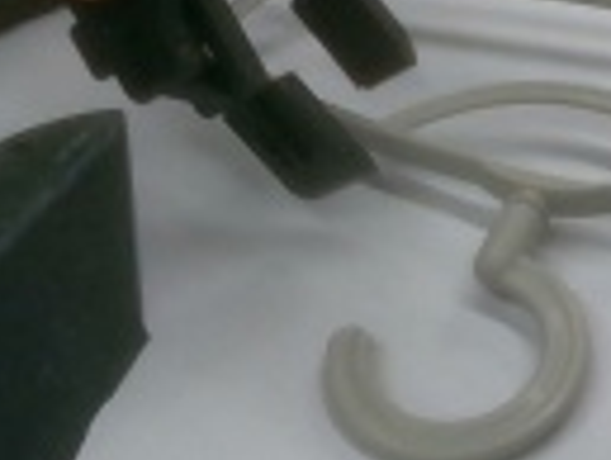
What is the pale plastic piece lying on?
It is lying on a white surface.
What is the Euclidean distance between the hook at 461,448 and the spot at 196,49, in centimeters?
About 11.8 cm.
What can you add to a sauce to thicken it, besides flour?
Cornstarch mixed with cold water
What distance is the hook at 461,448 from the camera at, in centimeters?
About 24.1 cm.
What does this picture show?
A blurry close-up shows a pale plastic piece with a curved hook on a white surface, with dark gripper parts at the left and top.
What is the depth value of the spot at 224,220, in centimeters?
About 32.6 cm.
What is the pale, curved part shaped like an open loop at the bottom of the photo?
It is a plastic hook.
